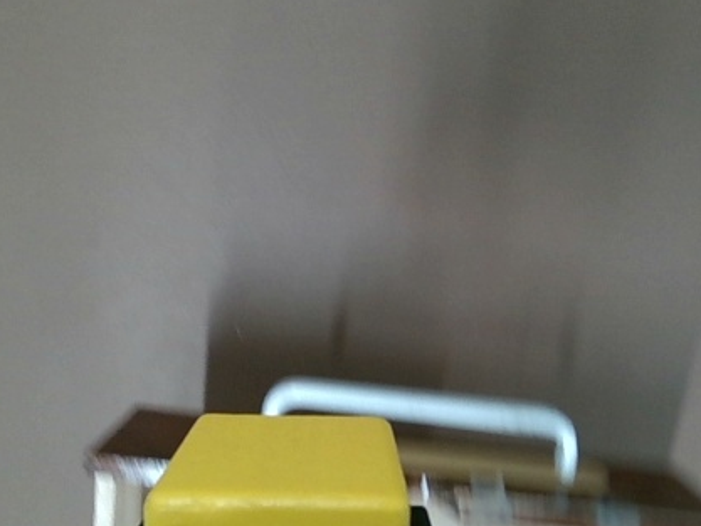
Depth ordering question: the spot at pixel [143, 78] in front of the spot at pixel [140, 511] relative to the camera? no
In this picture, how far from the camera is the spot at pixel [658, 394]? Answer in cm. Reply in plain English. Roughly 48.6 cm from the viewpoint.
How far apart are the spot at pixel [152, 22] and the spot at pixel [143, 78] in real space, point to point? Answer in cm. Reply in plain English. About 3.6 cm apart.
How far away does the spot at pixel [152, 22] sit from the point where this was shot? Answer in cm. Reply in plain English. The depth is 44.0 cm.
What's the distance to the spot at pixel [293, 167] from the camera position? Answer in cm. Reply in plain English. 45.7 cm.
